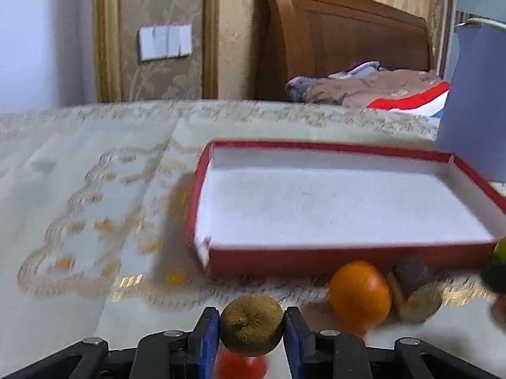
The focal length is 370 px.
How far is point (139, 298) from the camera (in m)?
0.242
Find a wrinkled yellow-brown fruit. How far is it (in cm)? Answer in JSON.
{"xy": [250, 325], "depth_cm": 13.9}
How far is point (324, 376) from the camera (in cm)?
9.7
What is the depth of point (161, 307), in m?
0.239
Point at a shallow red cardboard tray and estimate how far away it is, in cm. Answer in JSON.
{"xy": [272, 208], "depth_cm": 35.0}
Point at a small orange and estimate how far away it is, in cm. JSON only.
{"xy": [358, 292], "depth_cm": 21.3}
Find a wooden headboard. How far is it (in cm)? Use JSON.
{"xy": [323, 32], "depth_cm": 133.2}
